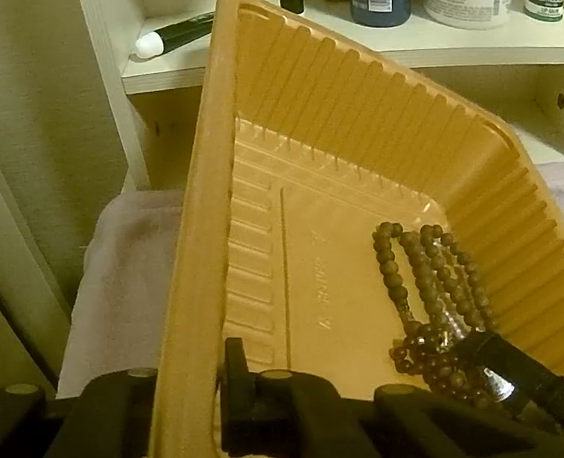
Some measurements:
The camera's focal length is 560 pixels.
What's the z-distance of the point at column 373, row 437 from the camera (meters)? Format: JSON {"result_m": 0.087}
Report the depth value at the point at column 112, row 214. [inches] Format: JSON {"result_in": 14.2}
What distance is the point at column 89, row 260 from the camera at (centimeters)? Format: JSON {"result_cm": 34.0}
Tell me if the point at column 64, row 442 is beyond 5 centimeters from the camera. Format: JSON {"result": true}
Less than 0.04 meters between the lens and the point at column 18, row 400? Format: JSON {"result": false}
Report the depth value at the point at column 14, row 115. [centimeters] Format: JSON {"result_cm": 43.3}
